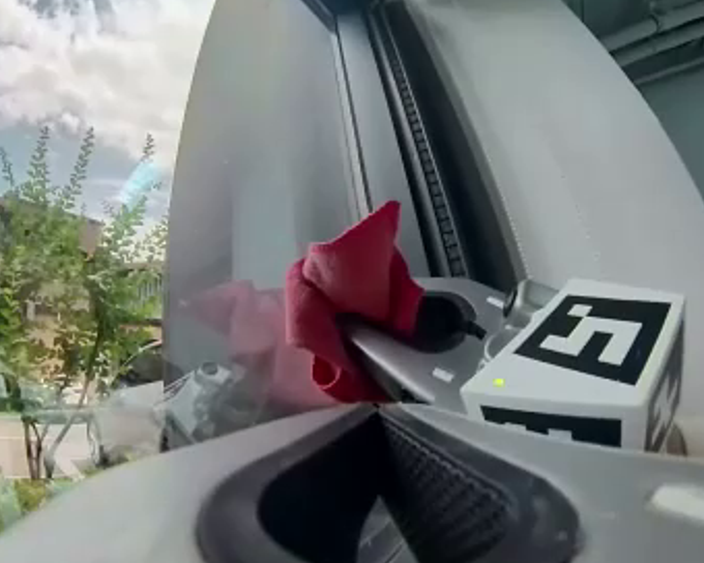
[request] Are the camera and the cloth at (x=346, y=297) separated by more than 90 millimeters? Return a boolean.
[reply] true
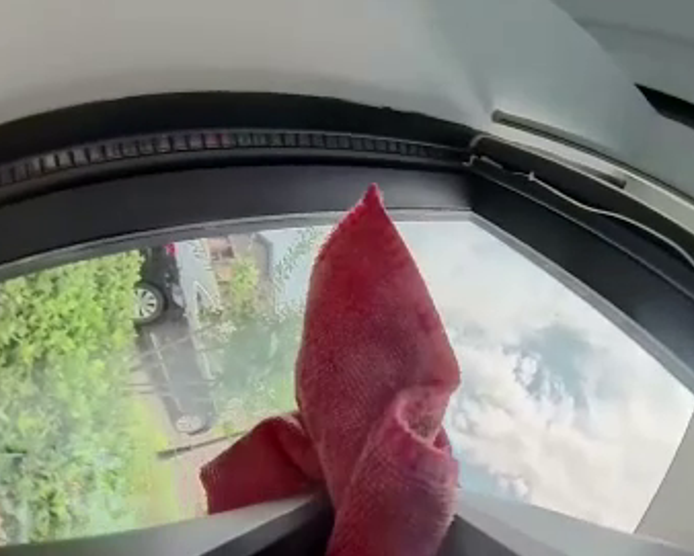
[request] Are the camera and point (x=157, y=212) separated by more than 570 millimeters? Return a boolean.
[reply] false
